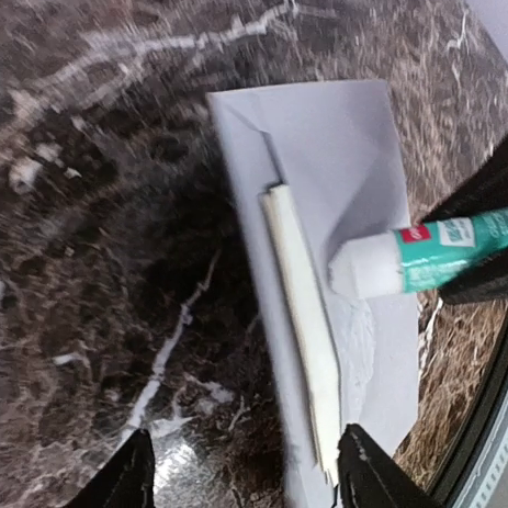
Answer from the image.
Lining my fingers up with the envelope takes a sideways move of 0.024 meters to the right.
The envelope has a depth from the camera of 0.123 meters.
In the tool frame, the up-or-down offset from the tool line to the glue stick is 0.037 meters up.
Along the tool axis, the glue stick sits beyond the tool tip by 0.040 meters.
With respect to the fingers, the glue stick is located on the right.
